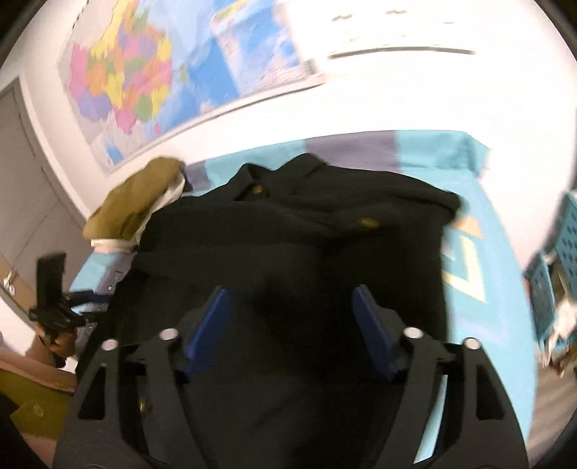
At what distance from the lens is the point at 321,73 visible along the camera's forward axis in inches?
12.14

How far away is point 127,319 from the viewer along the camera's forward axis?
0.802ft

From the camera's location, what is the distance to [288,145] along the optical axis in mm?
413

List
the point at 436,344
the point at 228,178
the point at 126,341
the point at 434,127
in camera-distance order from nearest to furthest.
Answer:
1. the point at 436,344
2. the point at 126,341
3. the point at 434,127
4. the point at 228,178

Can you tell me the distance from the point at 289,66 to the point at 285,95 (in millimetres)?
61

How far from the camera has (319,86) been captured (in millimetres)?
329

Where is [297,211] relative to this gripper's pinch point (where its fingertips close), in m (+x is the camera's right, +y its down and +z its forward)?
(0.007, -0.063, 0.130)

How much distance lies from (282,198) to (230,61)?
308 mm

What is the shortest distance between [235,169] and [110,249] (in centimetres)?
37.4

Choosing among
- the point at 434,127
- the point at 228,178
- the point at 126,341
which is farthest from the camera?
the point at 228,178

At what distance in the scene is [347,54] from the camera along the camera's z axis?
0.268 meters

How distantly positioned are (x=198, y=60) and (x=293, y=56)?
20.3 centimetres

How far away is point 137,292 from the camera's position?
0.280 meters

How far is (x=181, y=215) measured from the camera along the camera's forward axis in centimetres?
32.0

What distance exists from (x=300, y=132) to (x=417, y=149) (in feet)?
0.727

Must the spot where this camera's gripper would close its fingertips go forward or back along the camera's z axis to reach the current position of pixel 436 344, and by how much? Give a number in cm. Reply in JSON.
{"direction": "back", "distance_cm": 6.7}

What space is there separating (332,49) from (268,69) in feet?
0.403

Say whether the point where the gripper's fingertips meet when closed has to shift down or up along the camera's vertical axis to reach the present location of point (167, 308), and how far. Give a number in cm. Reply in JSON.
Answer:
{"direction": "down", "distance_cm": 5.9}

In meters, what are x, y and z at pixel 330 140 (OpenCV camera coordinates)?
(0.074, -0.173, 0.380)

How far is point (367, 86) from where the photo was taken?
11.84 inches

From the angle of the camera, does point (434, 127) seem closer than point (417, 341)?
No

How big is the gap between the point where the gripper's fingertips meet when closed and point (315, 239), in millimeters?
102

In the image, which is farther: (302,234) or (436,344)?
(302,234)

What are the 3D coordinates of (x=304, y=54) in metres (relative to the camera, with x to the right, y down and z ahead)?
(0.024, -0.307, 0.289)

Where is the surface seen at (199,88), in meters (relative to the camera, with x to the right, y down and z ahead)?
(-0.194, -0.312, 0.373)

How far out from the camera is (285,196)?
29.6cm

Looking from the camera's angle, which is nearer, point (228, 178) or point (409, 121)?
point (409, 121)
